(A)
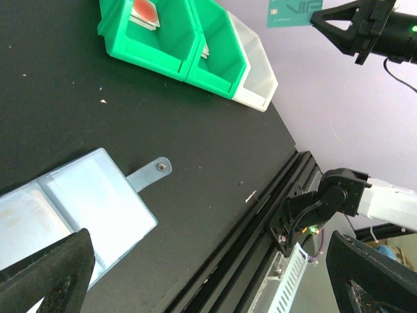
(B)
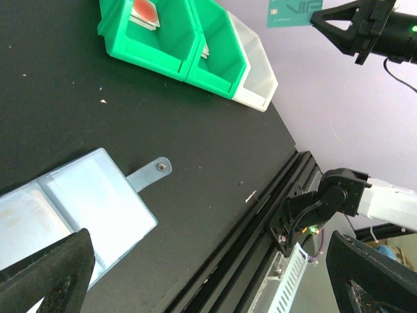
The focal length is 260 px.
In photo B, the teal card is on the right.
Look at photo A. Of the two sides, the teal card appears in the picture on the right.
